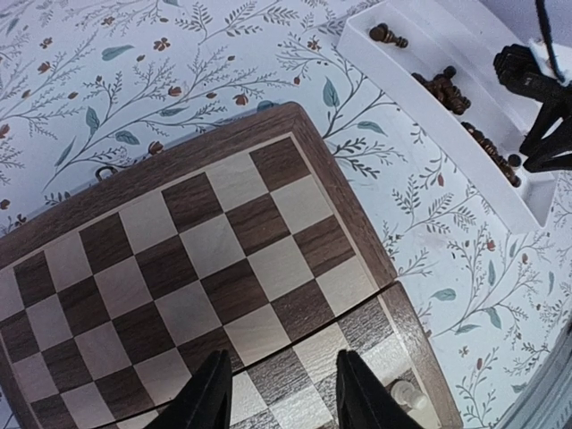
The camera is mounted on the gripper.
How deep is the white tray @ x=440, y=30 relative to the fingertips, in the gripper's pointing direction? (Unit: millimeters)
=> 306 mm
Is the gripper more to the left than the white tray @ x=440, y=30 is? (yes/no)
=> Yes
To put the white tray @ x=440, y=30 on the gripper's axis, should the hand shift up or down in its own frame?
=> Up
